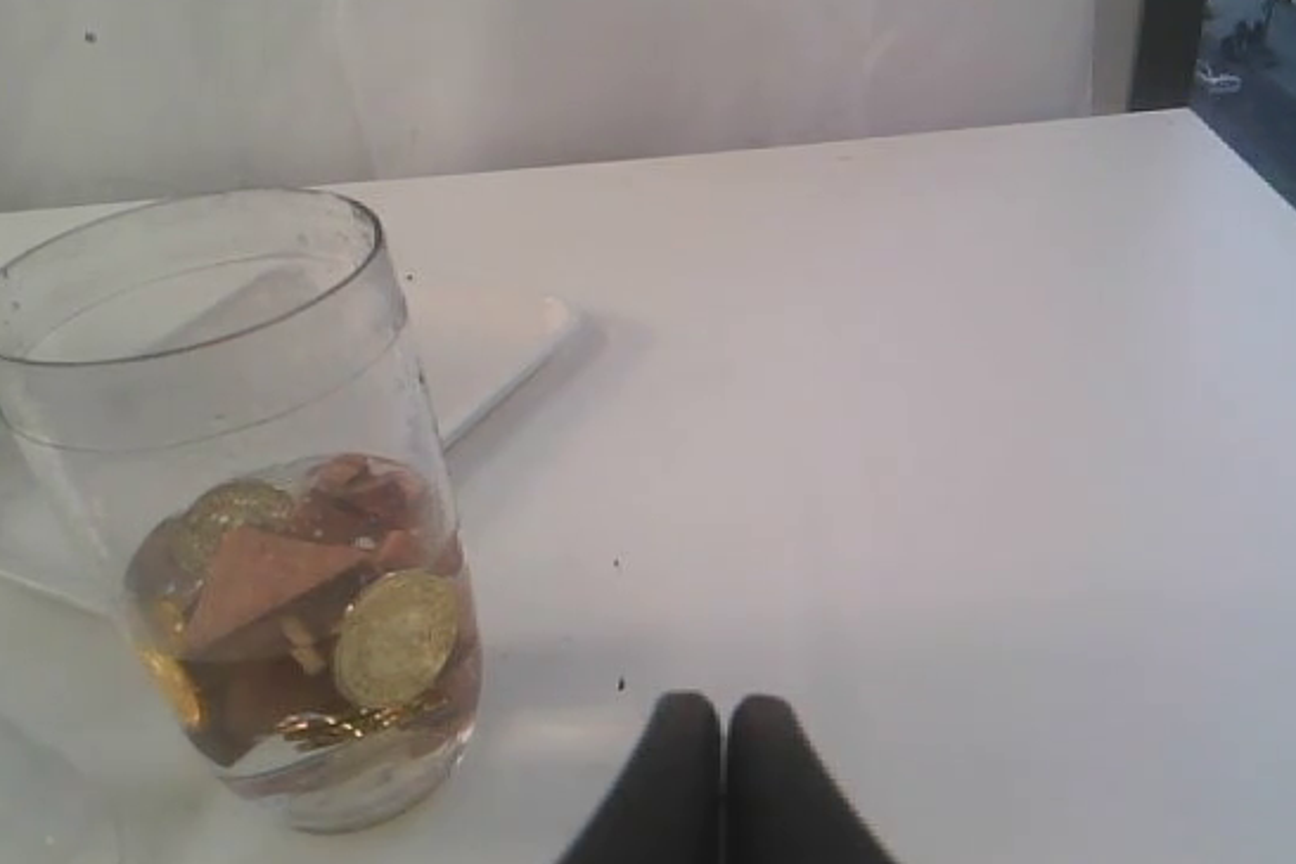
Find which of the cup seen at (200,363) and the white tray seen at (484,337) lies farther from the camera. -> the white tray
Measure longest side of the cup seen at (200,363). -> approximately 16.9 cm
